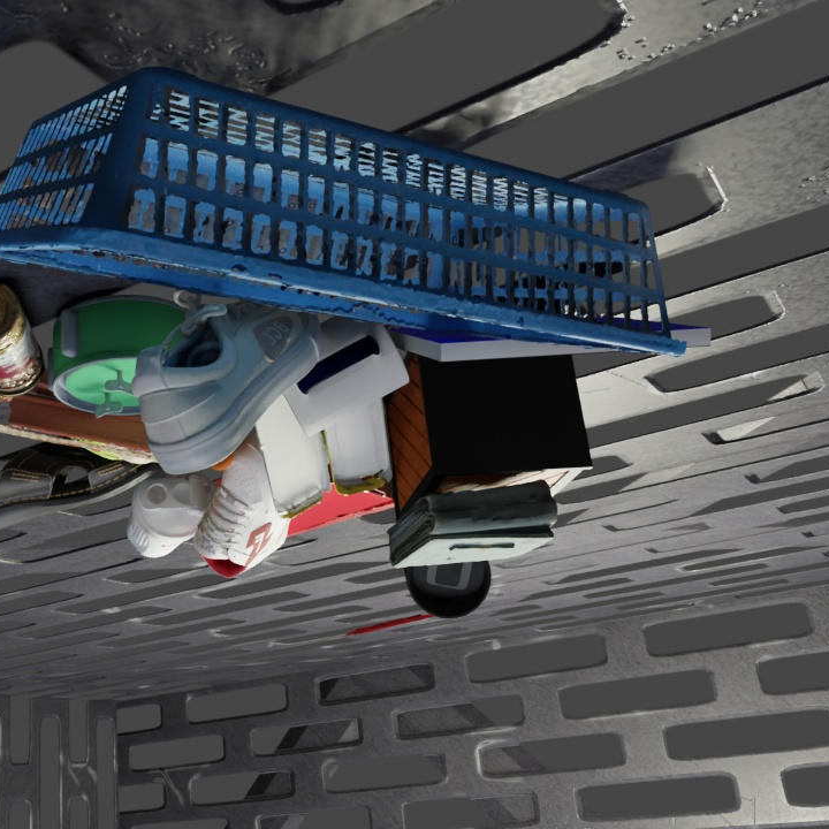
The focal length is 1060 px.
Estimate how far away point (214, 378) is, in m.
0.724
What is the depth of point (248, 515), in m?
1.108
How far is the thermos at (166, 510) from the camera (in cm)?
129.1
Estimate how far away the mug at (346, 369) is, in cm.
86.2
